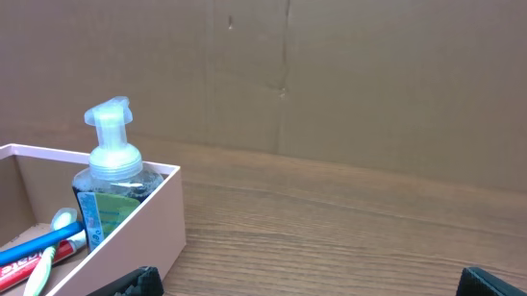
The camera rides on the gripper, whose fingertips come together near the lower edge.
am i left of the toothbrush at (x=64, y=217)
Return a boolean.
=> False
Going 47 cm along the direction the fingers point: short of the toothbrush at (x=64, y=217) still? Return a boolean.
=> False
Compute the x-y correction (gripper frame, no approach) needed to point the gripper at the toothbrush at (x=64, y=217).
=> 26.1 cm left, then 11.3 cm down
